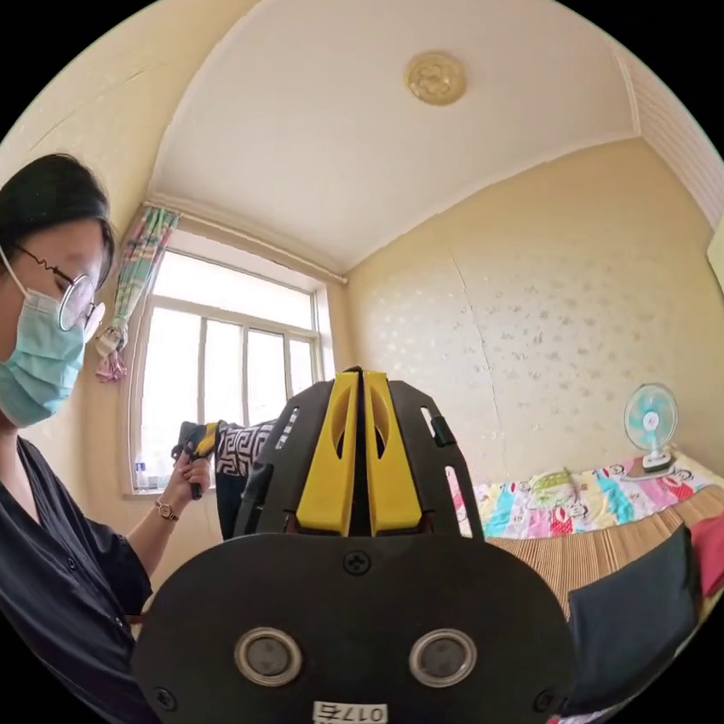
| viewer distance to point x=305, y=300 (m) | 2.64 |
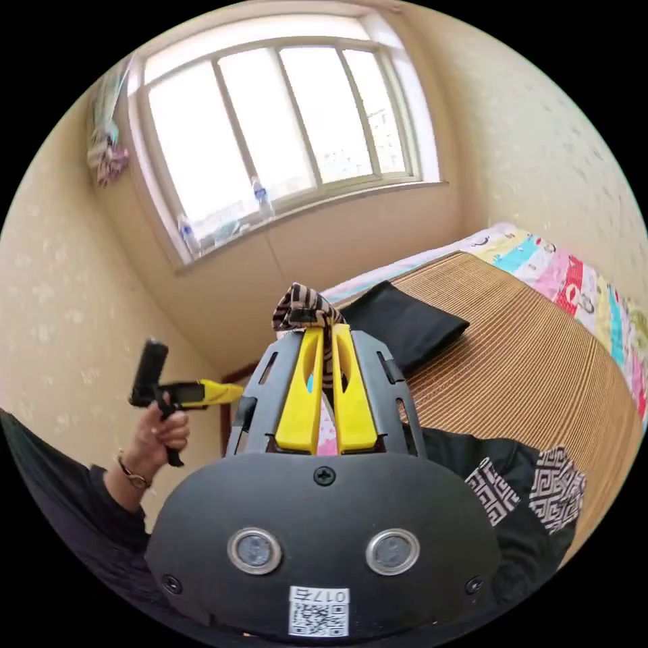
| viewer distance to point x=405, y=486 (m) | 0.04 |
